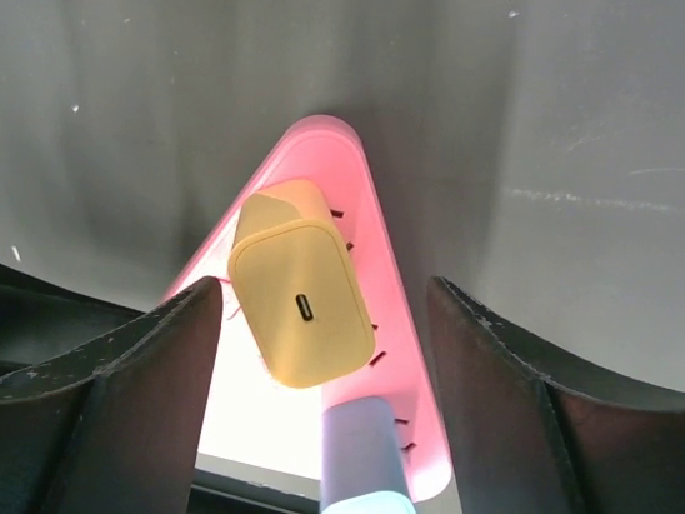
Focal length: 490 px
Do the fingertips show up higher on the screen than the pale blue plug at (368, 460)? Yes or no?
Yes.
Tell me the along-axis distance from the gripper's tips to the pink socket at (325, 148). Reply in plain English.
Along the gripper's pointing direction, the pink socket at (325, 148) lies ahead of the fingertips by 0.030 m.
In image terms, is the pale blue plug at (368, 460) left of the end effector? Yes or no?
No.
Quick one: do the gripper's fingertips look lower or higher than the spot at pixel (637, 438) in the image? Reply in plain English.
In the image, the gripper's fingertips appear higher than the spot at pixel (637, 438).
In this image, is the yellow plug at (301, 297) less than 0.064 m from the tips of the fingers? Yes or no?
Yes.
